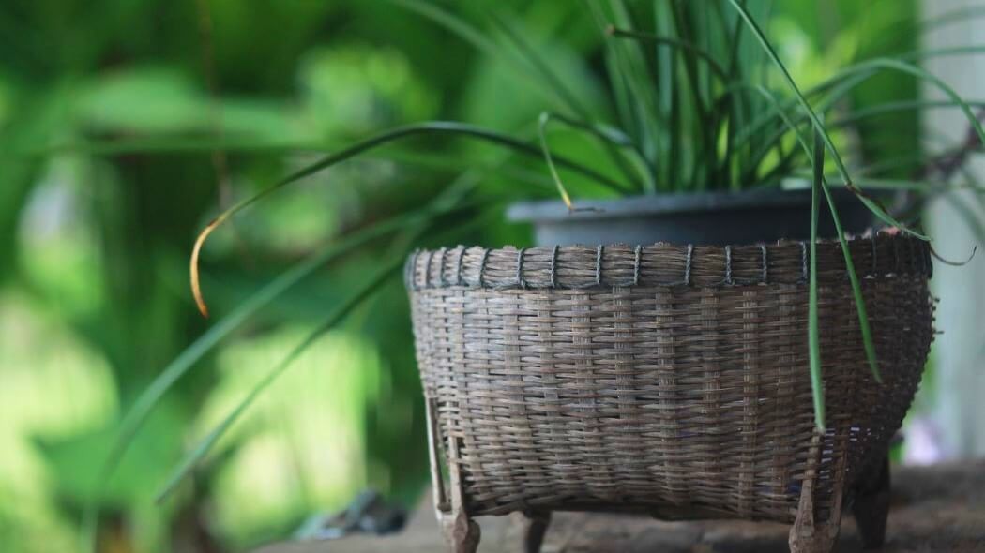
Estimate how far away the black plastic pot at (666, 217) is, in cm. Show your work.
Edge pixels: (510, 221), (864, 205)
True size ≈ 16.0 cm
Apparent size = √((864 − 510)² + (221 − 205)²) = 354 px
Focal length ≈ 3540 px
Depth = focal length × true size / apparent size = 3540 × 16.0 / 354 = 160.0 cm
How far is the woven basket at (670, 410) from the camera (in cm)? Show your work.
Edge pixels: (415, 351), (935, 334)
True size ≈ 22.6 cm
Apparent size = √((935 − 415)² + (351 − 334)²) = 520 px
Depth = focal length × true size / apparent size = 3540 × 22.6 / 520 = 153.9 cm
